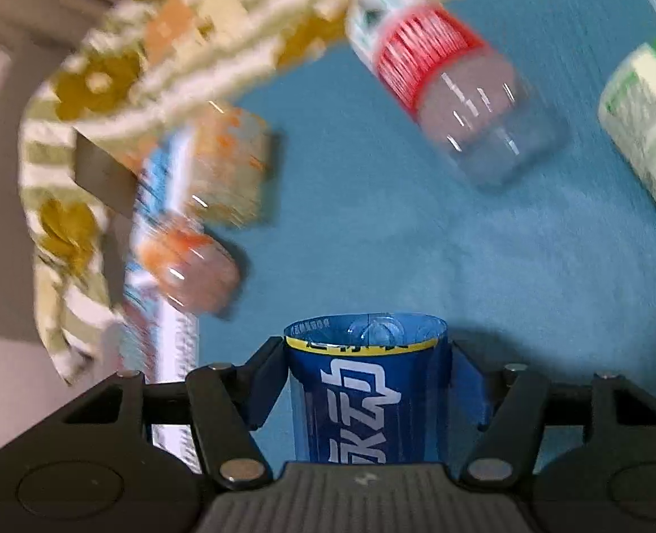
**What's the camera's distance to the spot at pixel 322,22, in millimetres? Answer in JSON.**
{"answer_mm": 612}

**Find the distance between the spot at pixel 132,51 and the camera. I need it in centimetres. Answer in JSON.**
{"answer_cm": 109.8}

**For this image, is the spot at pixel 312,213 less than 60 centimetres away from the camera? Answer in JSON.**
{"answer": true}

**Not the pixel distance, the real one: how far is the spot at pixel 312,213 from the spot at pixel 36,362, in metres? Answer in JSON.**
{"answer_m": 1.280}

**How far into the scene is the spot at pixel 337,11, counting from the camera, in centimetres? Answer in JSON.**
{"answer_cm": 59.5}

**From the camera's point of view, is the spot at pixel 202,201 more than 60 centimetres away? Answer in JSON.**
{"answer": false}

